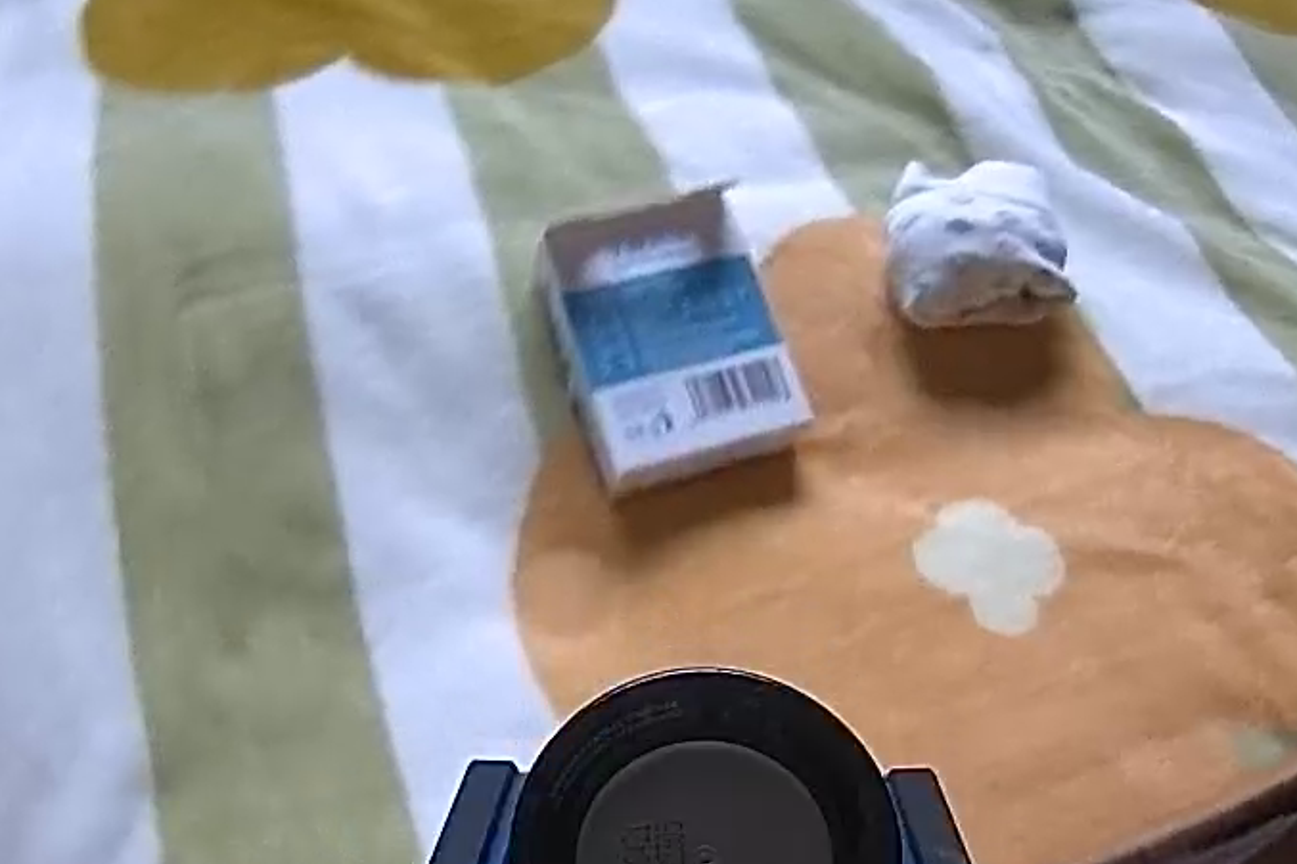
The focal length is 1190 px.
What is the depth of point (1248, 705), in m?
0.342
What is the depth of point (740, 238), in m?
0.384
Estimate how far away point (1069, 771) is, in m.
0.323
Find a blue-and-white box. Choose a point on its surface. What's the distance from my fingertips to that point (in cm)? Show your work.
Where the fingertips would meet: at (703, 815), depth ≈ 13.1 cm
Blue-and-white box: at (663, 328), depth ≈ 36.8 cm
Forward = object depth - fingertip depth = 36.8 - 13.1 = 23.7 cm
Right of the fingertips ≈ -1.3 cm
Down from the fingertips ≈ -9.1 cm
Straight-line distance = sqrt(forward^2 + right^2 + down^2) = sqrt(23.7^2 + (-1.3)^2 + (-9.1)^2) = 25.4 cm
